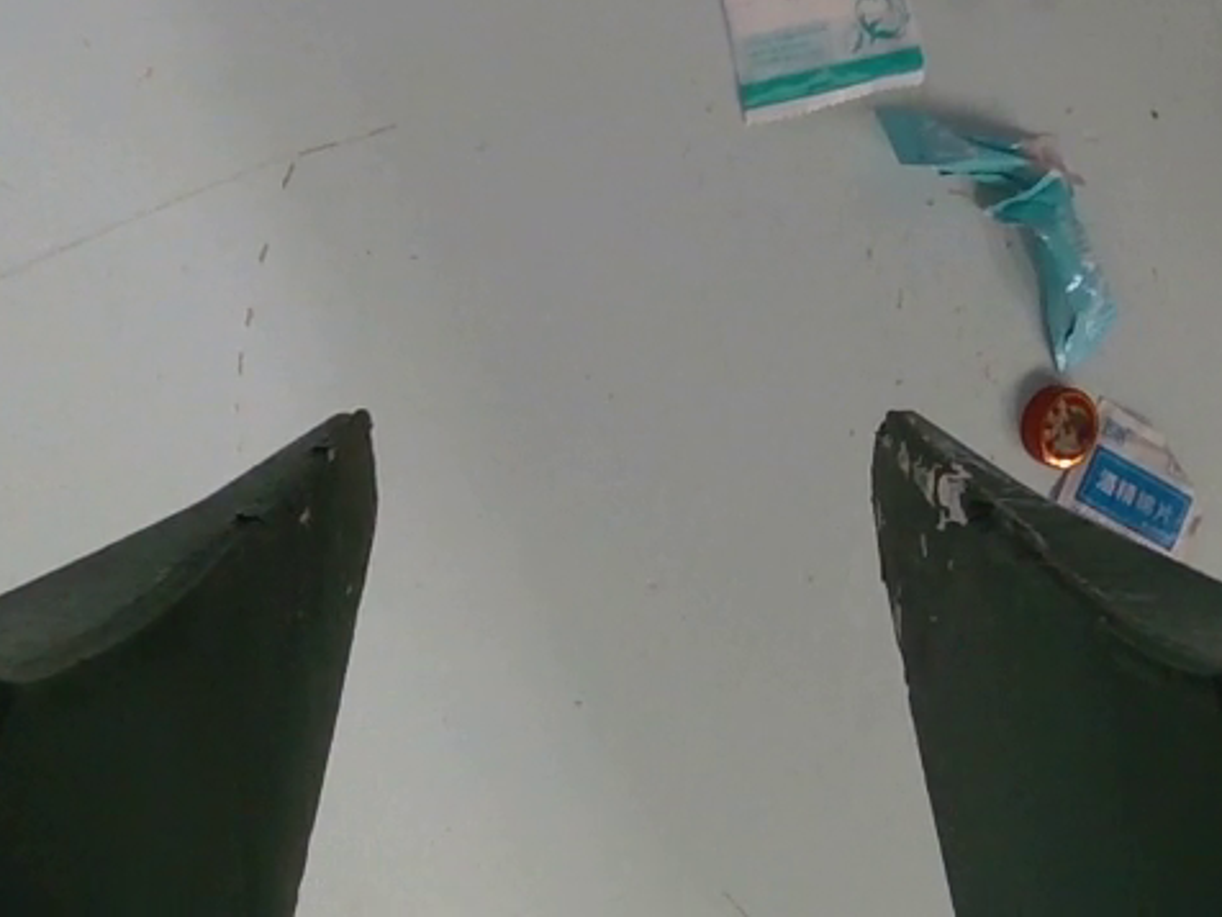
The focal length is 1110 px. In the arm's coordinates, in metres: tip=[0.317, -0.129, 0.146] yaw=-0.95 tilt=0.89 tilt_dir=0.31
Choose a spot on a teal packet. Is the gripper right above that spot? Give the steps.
Teal packet: at (1012, 170)
Spot straight below the gripper: (431, 359)
Error right in the picture ≈ 0.172 m
Error up in the picture ≈ 0.050 m
Picture right, in the arm's axes = (cos(yaw), sin(yaw)) = (cos(-0.95), sin(-0.95)) = (0.582, -0.813)
Picture up, in the arm's axes = (-sin(yaw), cos(yaw)) = (0.813, 0.582)
Move = error right · picture right + error up · picture up = 0.172 · (0.582, -0.813) + 0.050 · (0.813, 0.582) = (0.141, -0.111) m
Target = tip + move = (0.317, -0.129) + (0.141, -0.111) = (0.458, -0.240) m
Distance to move = √(0.141² + (-0.111)²) = 0.179 m
Lined up (within 0.02 m)? 0.179 ≥ 0.02, so no
